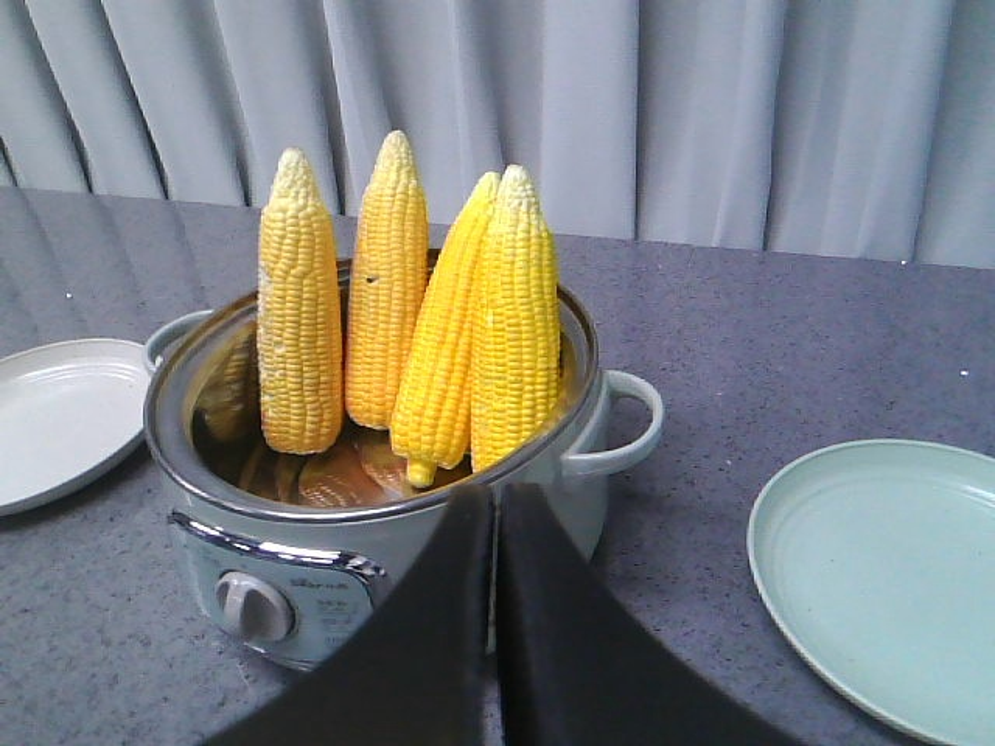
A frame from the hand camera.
Does the corn located at (299, 334) lie left or right of the jaws?
=> Left
Estimate how far from the lens the pot located at (288, 571) is.
=> About 32.7 cm
The pot located at (288, 571) is the target. How far do I shift sideways and vertically to align?
=> 8.6 cm to the left and 13.4 cm down
If I'm looking through this camera, how far away is the corn located at (299, 334)?
=> About 43.9 cm
